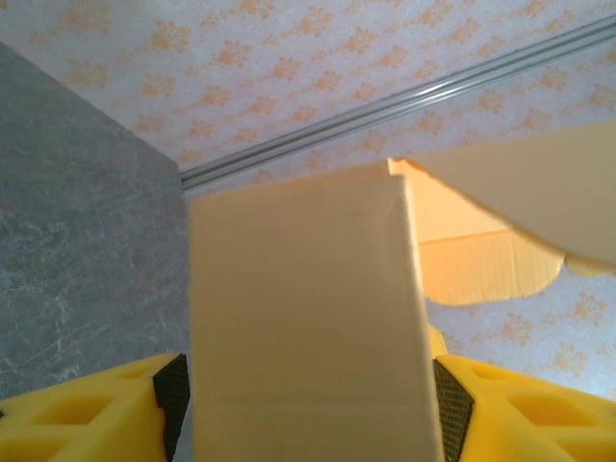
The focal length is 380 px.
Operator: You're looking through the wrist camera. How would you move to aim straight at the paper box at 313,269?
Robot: 0.1 centimetres to the right and 3.9 centimetres up
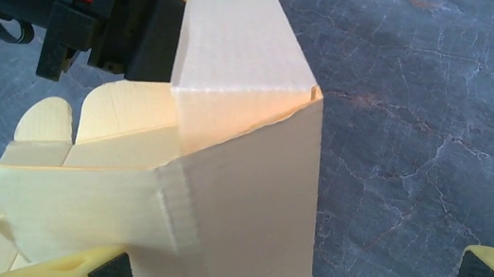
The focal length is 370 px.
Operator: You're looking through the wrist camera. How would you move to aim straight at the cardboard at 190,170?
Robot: 2.4 centimetres to the left and 2.5 centimetres up
